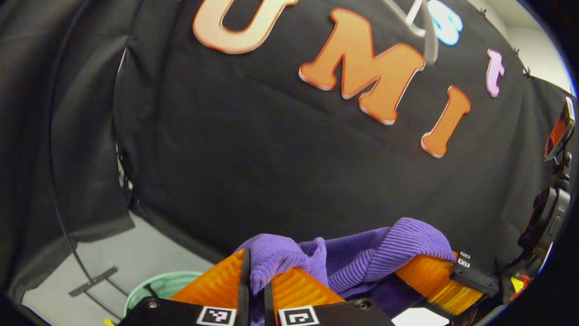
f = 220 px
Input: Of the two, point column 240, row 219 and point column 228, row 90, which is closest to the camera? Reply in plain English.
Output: Point column 228, row 90, by the look of it.
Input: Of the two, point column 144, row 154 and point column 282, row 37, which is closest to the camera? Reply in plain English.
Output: Point column 282, row 37, by the look of it.
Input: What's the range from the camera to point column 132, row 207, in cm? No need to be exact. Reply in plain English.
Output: Roughly 77 cm.
